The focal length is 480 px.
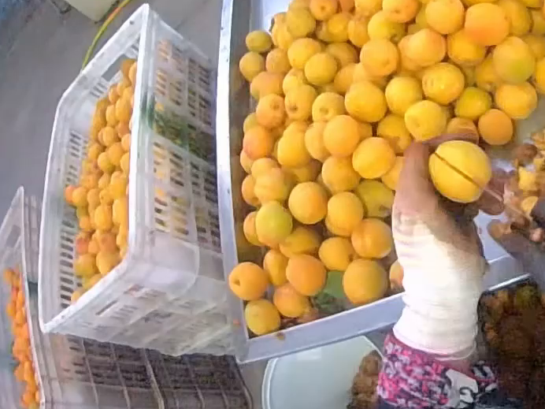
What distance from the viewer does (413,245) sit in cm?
30.7

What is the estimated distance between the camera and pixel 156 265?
2.009 feet

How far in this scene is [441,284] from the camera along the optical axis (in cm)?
29.9

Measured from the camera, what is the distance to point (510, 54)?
406 millimetres

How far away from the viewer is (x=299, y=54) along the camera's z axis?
0.592 metres

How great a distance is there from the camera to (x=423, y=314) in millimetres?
309

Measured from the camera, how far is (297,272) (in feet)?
1.732

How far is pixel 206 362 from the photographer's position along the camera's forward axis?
1084 millimetres
